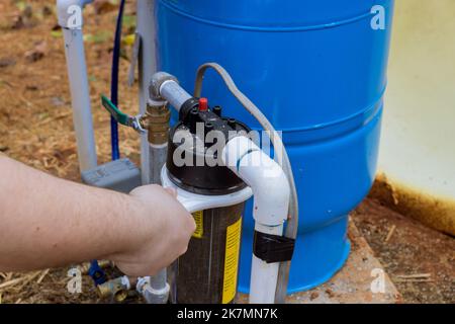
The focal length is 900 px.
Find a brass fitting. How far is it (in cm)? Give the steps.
Position in the image: (157, 123)
Edge pixels: (157, 102), (157, 144)
Size in the image = 144 - 102 = 42 px
Physical size ≈ 5.8 cm
Depth = focal length × physical size / size in the image = 900 × 5.8 / 42 = 124.3 cm
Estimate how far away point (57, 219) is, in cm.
96.8
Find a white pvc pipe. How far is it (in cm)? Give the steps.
Position in the image: (262, 206)
Edge pixels: (248, 139), (272, 301)
Size in the image = √((272 - 248)² + (301 - 139)²) = 164 px
Physical size ≈ 18.9 cm
Depth = focal length × physical size / size in the image = 900 × 18.9 / 164 = 103.7 cm
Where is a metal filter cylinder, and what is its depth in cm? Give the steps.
Position in the image: (210, 224)
Edge pixels: (194, 98), (212, 303)
Size in the image = √((212 - 194)² + (303 - 98)²) = 206 px
Physical size ≈ 28.5 cm
Depth = focal length × physical size / size in the image = 900 × 28.5 / 206 = 124.5 cm
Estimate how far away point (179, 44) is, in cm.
136.0
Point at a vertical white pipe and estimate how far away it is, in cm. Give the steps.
Position in the image: (80, 97)
Edge pixels: (72, 29), (88, 168)
Size in the image = √((88 - 72)² + (168 - 29)²) = 140 px
Physical size ≈ 24.4 cm
Depth = focal length × physical size / size in the image = 900 × 24.4 / 140 = 156.9 cm
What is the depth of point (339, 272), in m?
1.644
